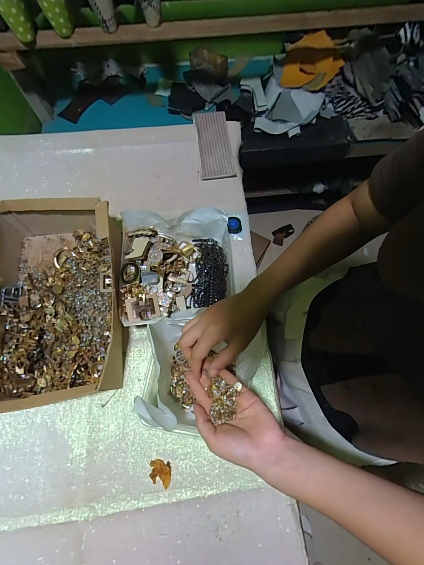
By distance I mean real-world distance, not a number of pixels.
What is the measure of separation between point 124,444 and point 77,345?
0.183 metres

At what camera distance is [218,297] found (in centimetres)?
49.1

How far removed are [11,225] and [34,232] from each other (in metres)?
0.041

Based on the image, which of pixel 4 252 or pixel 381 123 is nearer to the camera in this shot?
pixel 4 252

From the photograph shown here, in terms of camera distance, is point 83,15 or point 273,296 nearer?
point 273,296

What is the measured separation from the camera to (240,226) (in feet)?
1.849

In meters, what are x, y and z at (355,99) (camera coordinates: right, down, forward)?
(0.427, -0.546, 0.788)

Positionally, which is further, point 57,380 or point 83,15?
point 83,15

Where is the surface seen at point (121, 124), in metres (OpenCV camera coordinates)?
(-0.304, -0.531, 0.888)

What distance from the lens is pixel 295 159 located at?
815mm

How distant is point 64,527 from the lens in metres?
0.397

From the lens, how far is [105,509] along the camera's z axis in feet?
1.332

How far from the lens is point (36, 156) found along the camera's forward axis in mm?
597

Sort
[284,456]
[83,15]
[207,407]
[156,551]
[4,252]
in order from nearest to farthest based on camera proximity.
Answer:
[284,456] < [207,407] < [156,551] < [4,252] < [83,15]

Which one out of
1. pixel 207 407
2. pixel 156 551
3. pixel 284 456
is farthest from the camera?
pixel 156 551

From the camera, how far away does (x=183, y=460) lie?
431 millimetres

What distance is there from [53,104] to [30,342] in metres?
0.780

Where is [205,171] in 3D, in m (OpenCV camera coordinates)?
(-0.015, -0.253, 0.604)

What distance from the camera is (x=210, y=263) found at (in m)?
0.499

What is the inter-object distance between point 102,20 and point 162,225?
0.475 m

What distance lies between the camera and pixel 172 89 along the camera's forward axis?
0.826 m

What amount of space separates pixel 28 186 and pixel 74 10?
0.501 m

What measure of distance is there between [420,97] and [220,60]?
624 mm
